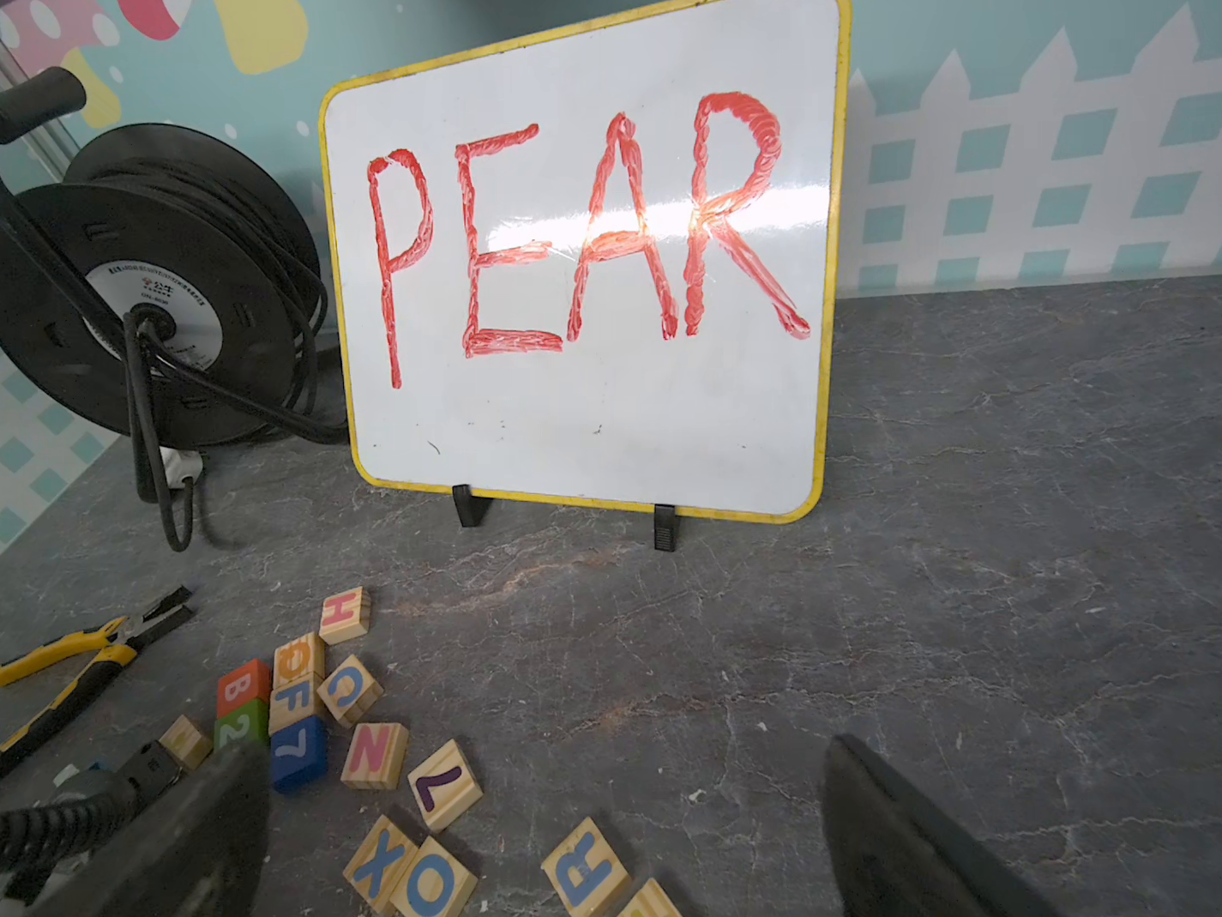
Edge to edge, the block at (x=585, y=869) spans 1.2 inches.
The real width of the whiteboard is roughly 13.7 inches.
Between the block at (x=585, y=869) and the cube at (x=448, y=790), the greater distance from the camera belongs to the cube.
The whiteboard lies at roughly 14.8 inches from the camera.
